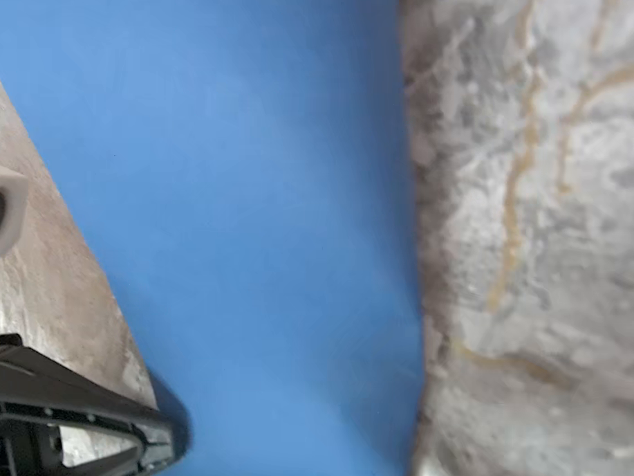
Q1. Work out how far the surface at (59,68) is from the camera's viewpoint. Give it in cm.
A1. about 9.8 cm

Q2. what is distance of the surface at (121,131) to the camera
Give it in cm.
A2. about 10.3 cm

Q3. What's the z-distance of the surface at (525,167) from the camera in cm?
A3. about 10.1 cm

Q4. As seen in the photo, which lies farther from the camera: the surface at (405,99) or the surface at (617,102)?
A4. the surface at (405,99)

